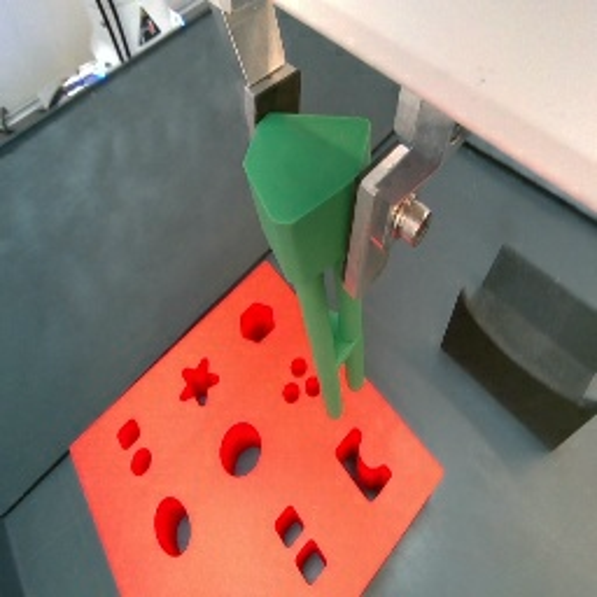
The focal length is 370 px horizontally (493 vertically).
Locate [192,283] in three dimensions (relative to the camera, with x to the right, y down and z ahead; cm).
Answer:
(-11.4, -1.5, 42.0)

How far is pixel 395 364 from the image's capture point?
383 mm

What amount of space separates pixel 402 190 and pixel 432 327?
0.317 m

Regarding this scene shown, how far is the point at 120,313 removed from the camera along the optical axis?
0.389 meters

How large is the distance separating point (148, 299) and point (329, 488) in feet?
0.808

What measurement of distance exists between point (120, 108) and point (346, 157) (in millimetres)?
341

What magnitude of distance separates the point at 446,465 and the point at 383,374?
8.6cm

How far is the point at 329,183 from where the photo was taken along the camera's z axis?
122mm

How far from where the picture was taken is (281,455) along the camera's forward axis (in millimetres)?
304

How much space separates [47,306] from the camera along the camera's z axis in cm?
36.0

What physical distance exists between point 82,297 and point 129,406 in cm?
10.6

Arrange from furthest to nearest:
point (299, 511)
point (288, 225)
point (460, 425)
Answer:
point (460, 425), point (299, 511), point (288, 225)

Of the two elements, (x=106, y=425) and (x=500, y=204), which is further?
(x=500, y=204)

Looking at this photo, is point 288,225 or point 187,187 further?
point 187,187

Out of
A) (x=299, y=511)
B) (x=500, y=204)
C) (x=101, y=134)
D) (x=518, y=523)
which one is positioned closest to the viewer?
(x=299, y=511)

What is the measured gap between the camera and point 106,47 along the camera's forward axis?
54.7 cm

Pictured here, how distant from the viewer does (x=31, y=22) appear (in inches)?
28.64

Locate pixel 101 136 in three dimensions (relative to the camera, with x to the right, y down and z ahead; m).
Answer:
(-0.196, -0.127, 0.373)

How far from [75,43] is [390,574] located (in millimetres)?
945

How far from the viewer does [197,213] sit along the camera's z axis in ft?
1.372

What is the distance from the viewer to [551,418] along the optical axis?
0.310 metres

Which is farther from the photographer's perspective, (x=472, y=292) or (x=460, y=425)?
(x=472, y=292)

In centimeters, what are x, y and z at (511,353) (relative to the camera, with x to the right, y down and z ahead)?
(19.1, 3.4, 31.4)
